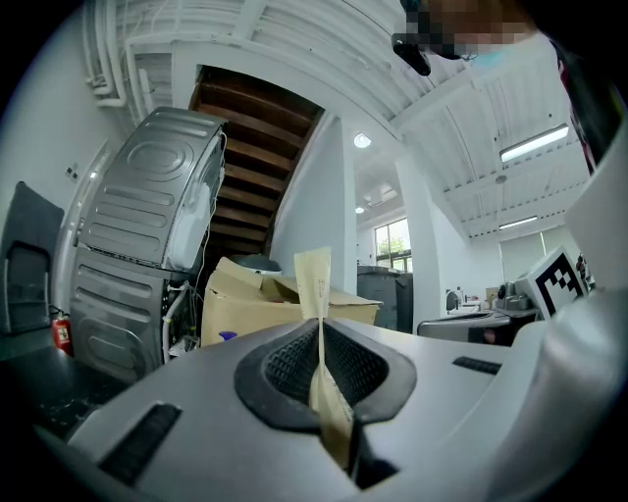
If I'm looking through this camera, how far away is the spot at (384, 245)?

The camera is 514.4 centimeters from the spot at (384, 245).

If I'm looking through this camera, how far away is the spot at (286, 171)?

The camera is 152.0 centimeters from the spot at (286, 171).

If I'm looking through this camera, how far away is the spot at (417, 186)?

The camera is 126.0 centimeters from the spot at (417, 186).

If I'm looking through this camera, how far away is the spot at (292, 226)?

The camera is 161.4 centimeters from the spot at (292, 226).

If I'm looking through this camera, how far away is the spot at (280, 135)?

The camera is 123.1 centimeters from the spot at (280, 135).

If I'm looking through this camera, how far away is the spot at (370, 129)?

The camera is 118.0 centimeters from the spot at (370, 129).

